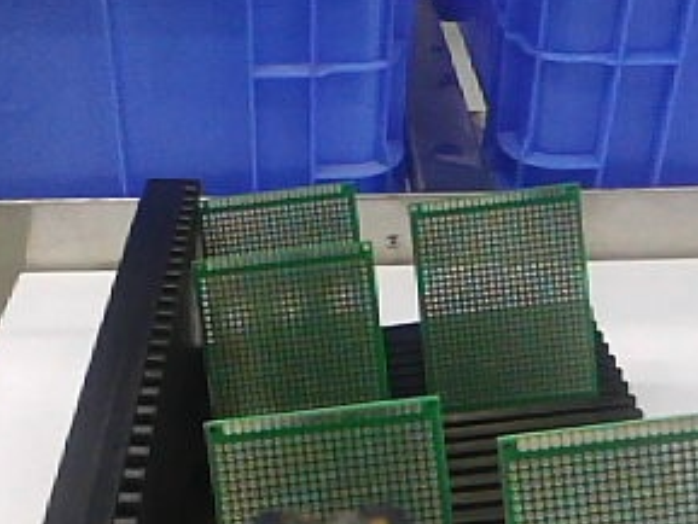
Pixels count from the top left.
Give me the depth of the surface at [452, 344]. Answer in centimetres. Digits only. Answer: 41.7
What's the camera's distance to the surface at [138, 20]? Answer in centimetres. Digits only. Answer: 53.9
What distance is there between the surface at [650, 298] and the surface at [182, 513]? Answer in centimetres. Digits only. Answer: 31.5
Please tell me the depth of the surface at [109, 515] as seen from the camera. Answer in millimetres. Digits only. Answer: 257
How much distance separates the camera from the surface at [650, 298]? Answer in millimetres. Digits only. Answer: 569
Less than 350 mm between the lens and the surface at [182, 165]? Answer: no
